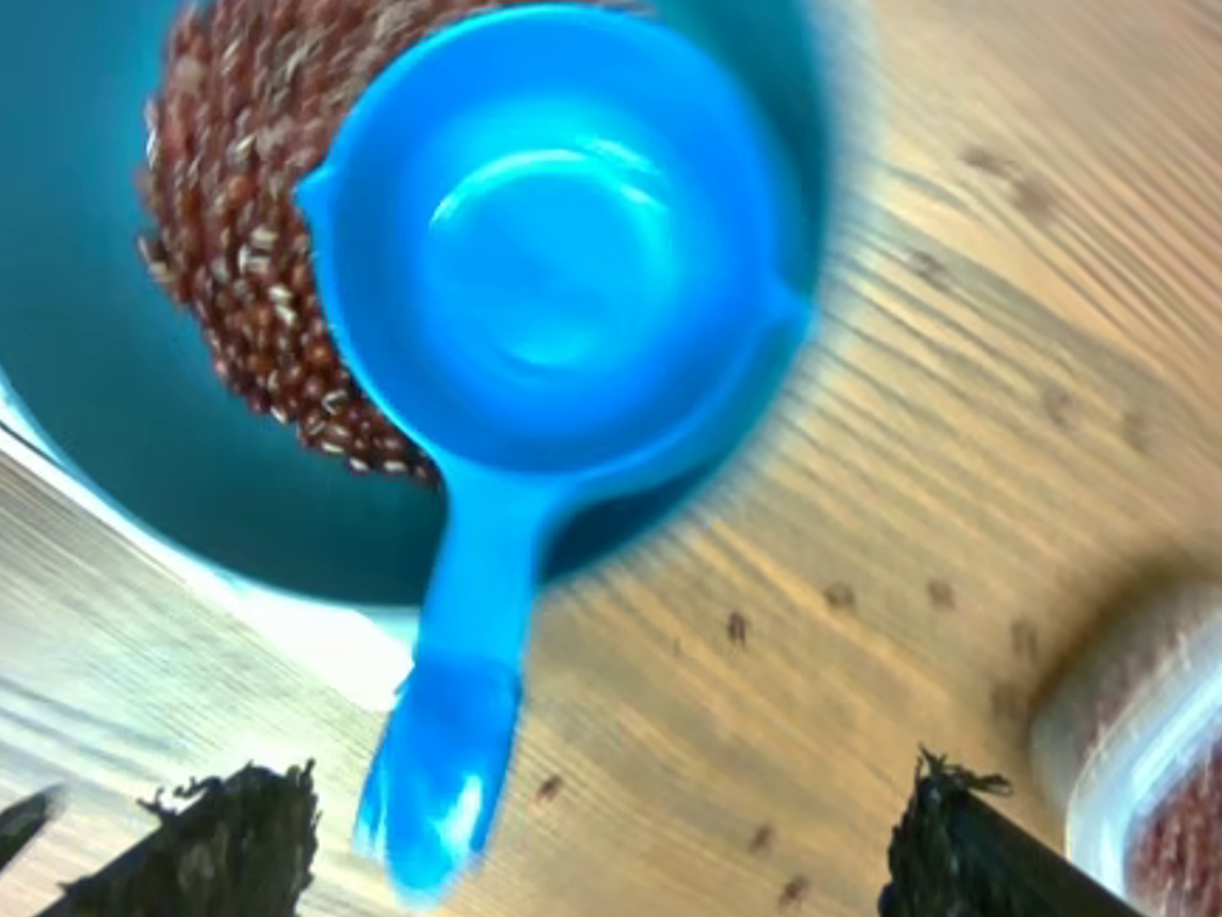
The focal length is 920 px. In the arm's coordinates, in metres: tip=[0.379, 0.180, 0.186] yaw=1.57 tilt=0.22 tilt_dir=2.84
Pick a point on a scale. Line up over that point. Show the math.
Scale: at (354, 647)
Where the gripper would land: (584, 561)
Error right in the picture: about -0.066 m
Error up in the picture: about -0.052 m
Picture right, in the arm's axes = (cos(yaw), sin(yaw)) = (cos(1.57), sin(1.57)) = (0.001, 1.000)
Picture up, in the arm's axes = (-sin(yaw), cos(yaw)) = (-1.000, 0.001)
Move = error right * picture right + error up * picture up = -0.066 * (0.001, 1.000) + (-0.052) * (-1.000, 0.001) = (0.052, -0.066) m
Target = tip + move = (0.379, 0.180) + (0.052, -0.066) = (0.431, 0.114) m
Distance to move = sqrt(0.052^2 + (-0.066)^2) = 0.084 m
Lined up before moving (within 0.02 m)? 0.084 >= 0.02, so no
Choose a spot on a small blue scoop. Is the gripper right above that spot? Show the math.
Small blue scoop: at (543, 201)
Where the gripper would land: (584, 561)
Error right in the picture: about -0.008 m
Error up in the picture: about 0.073 m
Picture right, in the arm's axes = (cos(yaw), sin(yaw)) = (cos(1.57), sin(1.57)) = (0.001, 1.000)
Picture up, in the arm's axes = (-sin(yaw), cos(yaw)) = (-1.000, 0.001)
Move = error right * picture right + error up * picture up = -0.008 * (0.001, 1.000) + 0.073 * (-1.000, 0.001) = (-0.073, -0.008) m
Target = tip + move = (0.379, 0.180) + (-0.073, -0.008) = (0.306, 0.172) m
Distance to move = sqrt((-0.073)^2 + (-0.008)^2) = 0.073 m
Lined up (within 0.02 m)? 0.073 >= 0.02, so no
